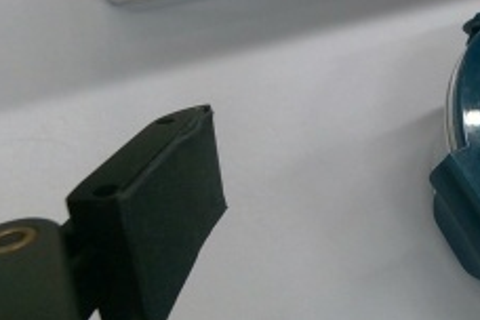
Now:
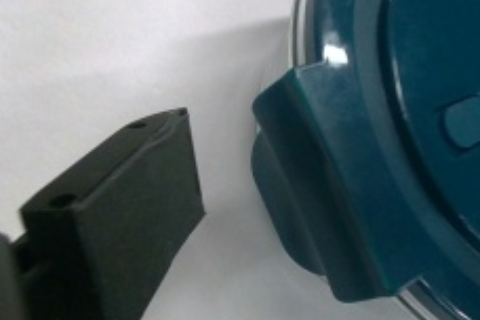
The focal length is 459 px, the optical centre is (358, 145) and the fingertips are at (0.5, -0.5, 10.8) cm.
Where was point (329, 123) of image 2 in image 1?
[476, 182]
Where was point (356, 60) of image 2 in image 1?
out of view
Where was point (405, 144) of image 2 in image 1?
out of view
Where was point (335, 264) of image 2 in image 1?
out of view
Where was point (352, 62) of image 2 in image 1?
out of view
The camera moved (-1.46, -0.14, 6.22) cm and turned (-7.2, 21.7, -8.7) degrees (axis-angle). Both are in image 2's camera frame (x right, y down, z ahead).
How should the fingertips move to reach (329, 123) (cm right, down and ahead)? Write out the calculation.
Same point in image 1: (476, 182)
Lens distortion: small
Without the rotation = (476, 182) rotated by (7.2, -21.7, 8.7) degrees = (297, 127)
Shift in x = 297 - 329 = -32 px
Pixels from centre = 297 - 358 = -61 px
Depth = (focal length * move right - pixels from centre * move ahead) / shift = (459 * (-1.46) - (-61) * 6.22) / (-32) = (-670.14 - (-379.42)) / (-32) = -290.72 / (-32) = 9.1 cm
Right of the camera = (x - centre x) * depth / focal length = (329 - 358) * 9.1 / 459 = -0.6 cm
Down from the camera = (y - centre y) * depth / focal length = (123 - 145) * 9.1 / 459 = -0.4 cm
Offset = (right, down, depth) - fingertips = (-0.6, -0.4, 9.1) - (0.5, -0.5, 10.8) = (-1.1, 0.1, -1.7) cm
Between the fingers? yes
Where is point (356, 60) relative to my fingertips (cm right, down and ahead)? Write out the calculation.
Same point in image 1: out of view, so can't triangulate
Depth ≈ 10.6 cm
Right of the camera = (x - centre x) * depth / focal length = (356 - 358) * 10.6 / 459 = 0.0 cm
Down from the camera = (y - centre y) * depth / focal length = (60 - 145) * 10.6 / 459 = -2.0 cm
Offset = (right, down, depth) - fingertips = (0.0, -2.0, 10.6) - (0.5, -0.5, 10.8) = (-0.5, -1.5, -0.2) cm
Between the fingers? maybe
